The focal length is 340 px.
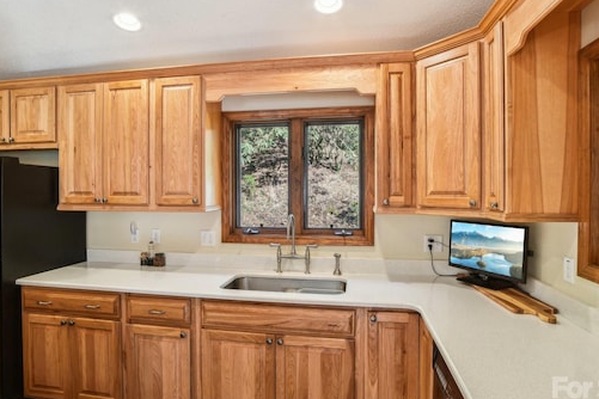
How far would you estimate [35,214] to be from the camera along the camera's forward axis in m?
2.29

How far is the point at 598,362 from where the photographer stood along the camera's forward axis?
1.19 meters

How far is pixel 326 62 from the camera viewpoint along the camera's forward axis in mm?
2100

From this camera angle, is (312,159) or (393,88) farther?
(312,159)

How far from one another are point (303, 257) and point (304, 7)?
1.59 m

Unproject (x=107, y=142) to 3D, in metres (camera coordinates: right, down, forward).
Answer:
(-1.34, -0.40, 2.35)

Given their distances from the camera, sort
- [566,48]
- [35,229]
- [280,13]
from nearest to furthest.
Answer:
[566,48]
[280,13]
[35,229]

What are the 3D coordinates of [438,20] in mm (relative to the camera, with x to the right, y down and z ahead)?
(783, -1015, 1941)

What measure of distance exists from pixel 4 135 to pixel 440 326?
3.14 meters

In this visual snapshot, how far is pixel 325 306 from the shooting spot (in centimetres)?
186

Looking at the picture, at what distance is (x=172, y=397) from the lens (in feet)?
6.66

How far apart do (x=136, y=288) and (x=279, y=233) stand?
103cm

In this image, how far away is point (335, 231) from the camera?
2.54 meters

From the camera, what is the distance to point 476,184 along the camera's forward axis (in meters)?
1.74

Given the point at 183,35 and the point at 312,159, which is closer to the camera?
the point at 183,35

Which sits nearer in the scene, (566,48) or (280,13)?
(566,48)

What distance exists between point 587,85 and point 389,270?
4.84 feet

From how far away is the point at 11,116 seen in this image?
2490mm

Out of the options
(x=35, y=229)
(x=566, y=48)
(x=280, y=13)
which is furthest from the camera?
(x=35, y=229)

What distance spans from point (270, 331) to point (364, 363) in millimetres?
524

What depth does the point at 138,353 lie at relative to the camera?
2.07 metres

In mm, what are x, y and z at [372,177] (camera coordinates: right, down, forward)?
(517, -160, 2459)

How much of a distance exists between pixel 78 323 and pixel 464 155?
2.47 meters
